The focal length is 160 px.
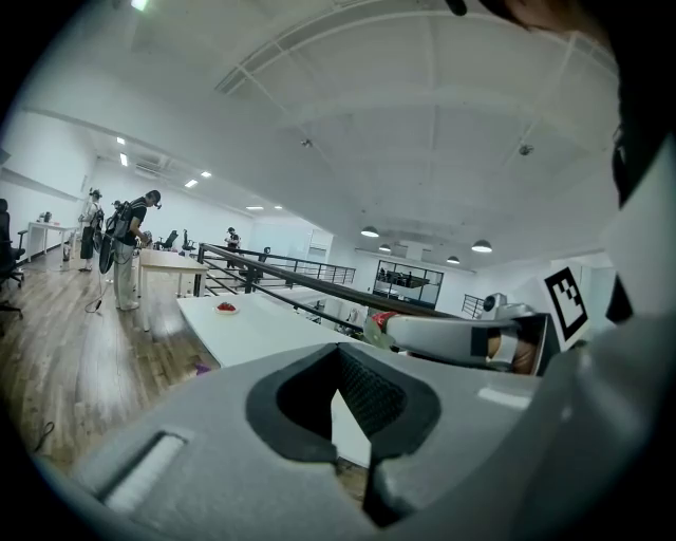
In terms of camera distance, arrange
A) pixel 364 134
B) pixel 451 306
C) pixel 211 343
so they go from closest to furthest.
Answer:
pixel 211 343
pixel 364 134
pixel 451 306

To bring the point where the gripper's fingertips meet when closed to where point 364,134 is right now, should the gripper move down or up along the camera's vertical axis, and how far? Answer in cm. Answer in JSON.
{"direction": "up", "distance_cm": 269.5}

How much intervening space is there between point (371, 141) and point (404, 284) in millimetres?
6640

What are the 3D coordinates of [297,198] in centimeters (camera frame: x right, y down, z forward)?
(-98.0, -172.8, 372.7)

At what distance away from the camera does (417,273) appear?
7428mm

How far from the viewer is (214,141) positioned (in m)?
1.713

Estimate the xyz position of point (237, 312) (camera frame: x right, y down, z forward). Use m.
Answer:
(-0.581, 0.262, 0.826)

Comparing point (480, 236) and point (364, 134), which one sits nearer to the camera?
point (364, 134)

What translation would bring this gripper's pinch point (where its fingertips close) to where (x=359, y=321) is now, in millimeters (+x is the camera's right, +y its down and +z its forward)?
(1257, 2959, 8409)

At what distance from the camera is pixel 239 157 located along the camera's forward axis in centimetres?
218.2

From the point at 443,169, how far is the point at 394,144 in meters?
1.282

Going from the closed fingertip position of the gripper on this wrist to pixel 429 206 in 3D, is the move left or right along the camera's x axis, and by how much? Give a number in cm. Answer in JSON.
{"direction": "right", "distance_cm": 289.2}

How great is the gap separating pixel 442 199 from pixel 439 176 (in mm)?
928

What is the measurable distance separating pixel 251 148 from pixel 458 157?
400.6 centimetres

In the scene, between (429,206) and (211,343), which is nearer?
(211,343)

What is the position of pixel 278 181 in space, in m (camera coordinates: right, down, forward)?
(-1.253, -1.854, 3.072)

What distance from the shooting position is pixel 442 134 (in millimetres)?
2058

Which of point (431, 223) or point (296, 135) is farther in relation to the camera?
point (431, 223)

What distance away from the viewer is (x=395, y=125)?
2.215 metres

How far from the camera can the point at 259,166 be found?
256.7 centimetres

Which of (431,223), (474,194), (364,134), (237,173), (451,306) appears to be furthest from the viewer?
(451,306)

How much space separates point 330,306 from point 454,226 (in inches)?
285.16

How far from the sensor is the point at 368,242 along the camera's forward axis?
7.810m

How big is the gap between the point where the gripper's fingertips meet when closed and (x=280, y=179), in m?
3.766

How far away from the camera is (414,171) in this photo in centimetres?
327.5

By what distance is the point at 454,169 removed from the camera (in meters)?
2.736

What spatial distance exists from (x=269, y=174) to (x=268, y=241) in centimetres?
441.6
